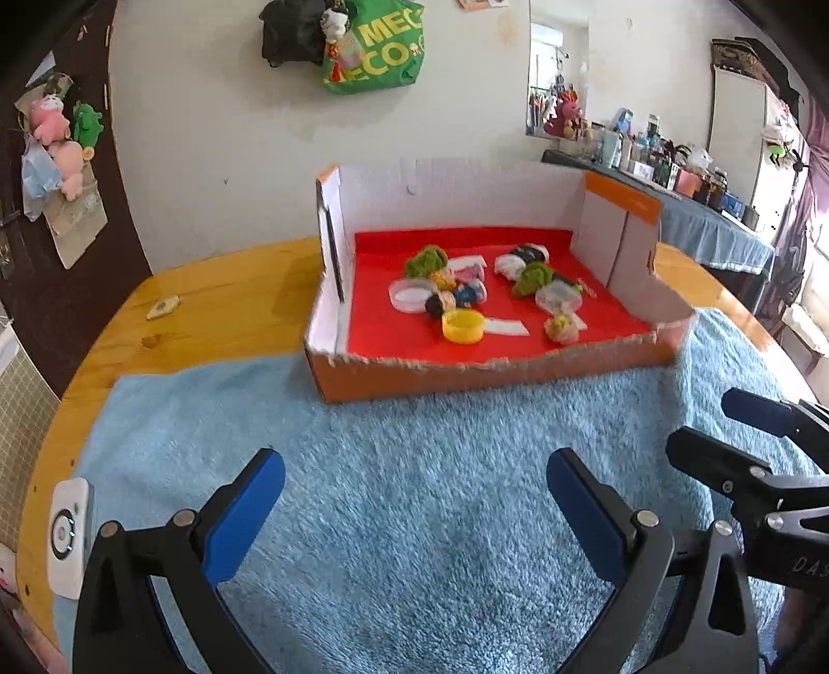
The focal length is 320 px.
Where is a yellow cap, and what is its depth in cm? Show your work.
Position in the image: (461, 324)
Opposite edges: (442, 326), (484, 326)
Apparent size = 484 - 442 = 42 px
True size ≈ 2.9 cm
Distance from the camera = focal length · true size / apparent size = 320 · 2.9 / 42 = 22.1 cm
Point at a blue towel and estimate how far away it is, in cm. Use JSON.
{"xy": [415, 541], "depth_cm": 13.1}
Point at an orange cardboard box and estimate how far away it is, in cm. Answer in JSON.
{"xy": [611, 221], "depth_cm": 25.8}
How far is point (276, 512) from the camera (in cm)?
13.9
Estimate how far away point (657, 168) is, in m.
0.85
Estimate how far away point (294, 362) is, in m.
0.22
